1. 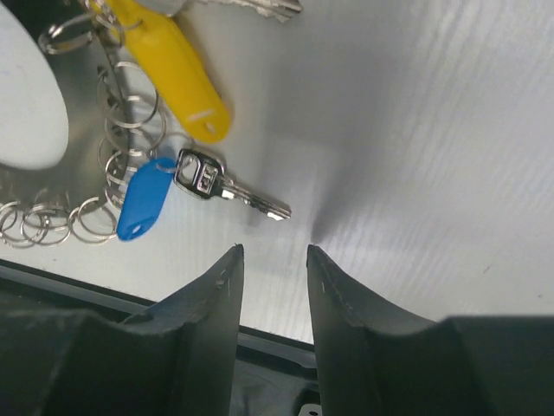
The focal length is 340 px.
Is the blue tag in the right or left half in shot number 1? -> left
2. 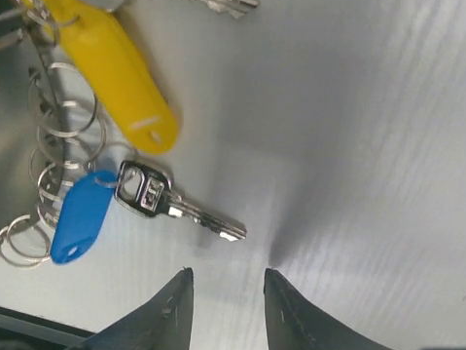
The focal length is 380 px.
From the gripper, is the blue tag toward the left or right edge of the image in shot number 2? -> left
